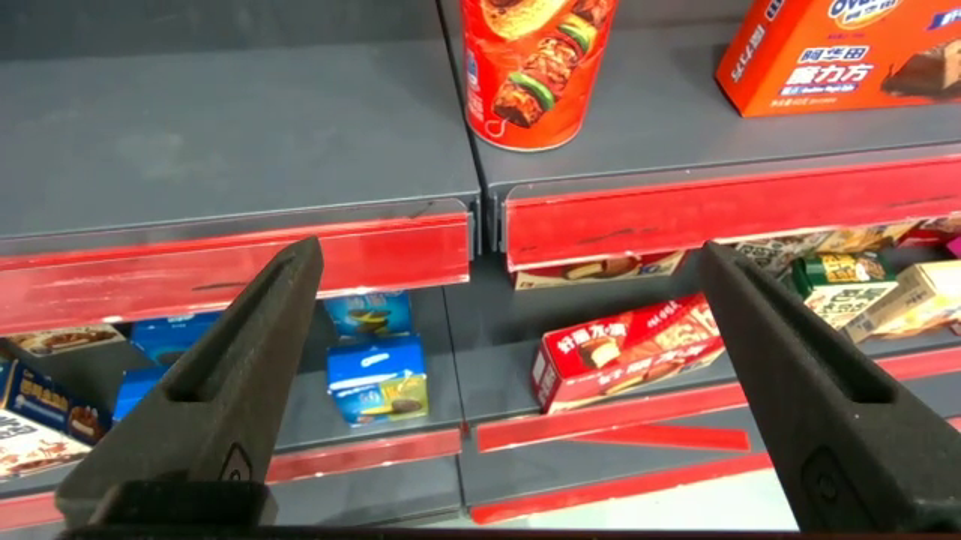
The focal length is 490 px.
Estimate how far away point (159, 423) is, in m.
0.070
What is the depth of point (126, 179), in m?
0.249
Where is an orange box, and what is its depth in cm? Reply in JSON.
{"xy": [826, 54], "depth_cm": 25.1}
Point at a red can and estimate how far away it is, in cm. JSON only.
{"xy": [535, 39], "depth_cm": 20.9}
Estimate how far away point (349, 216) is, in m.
0.246
